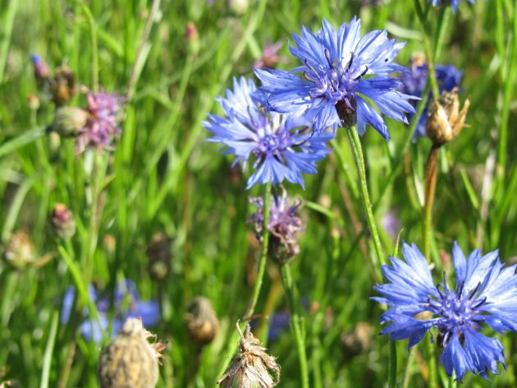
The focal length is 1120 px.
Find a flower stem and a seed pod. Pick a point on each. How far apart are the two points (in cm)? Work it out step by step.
Flower stem: pixel (263, 255), depth ≈ 31.8 cm
Seed pod: pixel (446, 117), depth ≈ 30.0 cm
Offset across the image ≈ 6.2 cm
Depth offset = 31.8 − 30.0 = 1.8 cm
Straight-line distance = √(offset across the image² + depth offset²) = √(6.2² + 1.8²) = 6.5 cm
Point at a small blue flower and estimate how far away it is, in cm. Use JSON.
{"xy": [340, 79], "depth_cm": 28.1}
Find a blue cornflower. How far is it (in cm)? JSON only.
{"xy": [457, 307], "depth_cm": 29.2}
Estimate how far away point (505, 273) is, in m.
0.29
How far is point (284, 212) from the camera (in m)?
0.34
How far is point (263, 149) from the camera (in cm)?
31.7
